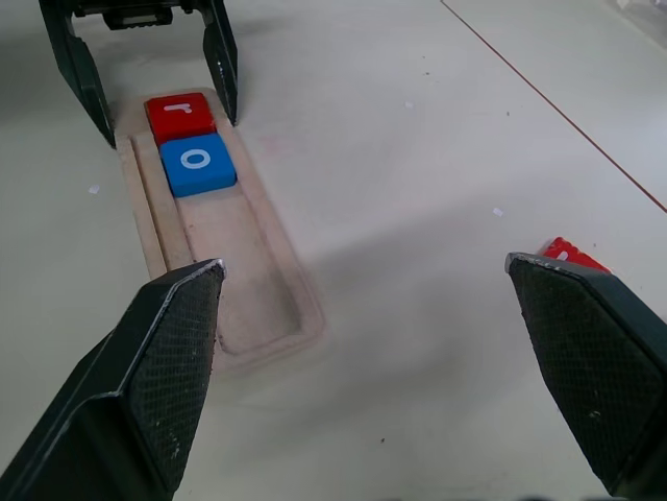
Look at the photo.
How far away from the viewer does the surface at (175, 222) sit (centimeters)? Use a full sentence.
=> Measured from the camera, the surface at (175, 222) is 19.4 centimeters away.
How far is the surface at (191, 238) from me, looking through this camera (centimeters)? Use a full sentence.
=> The surface at (191, 238) lies at roughly 19.2 centimeters from the camera.
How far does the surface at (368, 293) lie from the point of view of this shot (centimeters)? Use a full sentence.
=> The camera is separated from the surface at (368, 293) by 19.1 centimeters.
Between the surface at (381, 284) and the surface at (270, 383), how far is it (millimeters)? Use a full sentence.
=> The actual distance between the surface at (270, 383) and the surface at (381, 284) is close to 68 millimeters.
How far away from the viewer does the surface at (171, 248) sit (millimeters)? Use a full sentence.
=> Seen from the camera, the surface at (171, 248) lies at a depth of 186 millimeters.
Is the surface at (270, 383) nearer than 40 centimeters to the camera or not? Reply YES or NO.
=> YES.
